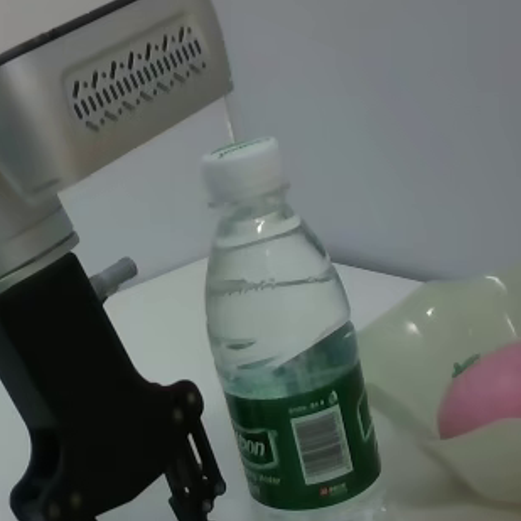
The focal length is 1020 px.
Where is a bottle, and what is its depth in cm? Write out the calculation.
Pixel: (280, 329)
Edges: (217, 365), (355, 334)
Size in the image = sqrt((355 - 217)^2 + (365 - 334)^2) = 141 px
True size ≈ 5.7 cm
Depth = focal length * true size / size in the image = 1020 * 5.7 / 141 = 41.2 cm
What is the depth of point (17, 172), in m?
0.309
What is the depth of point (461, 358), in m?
0.539
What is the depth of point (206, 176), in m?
0.393
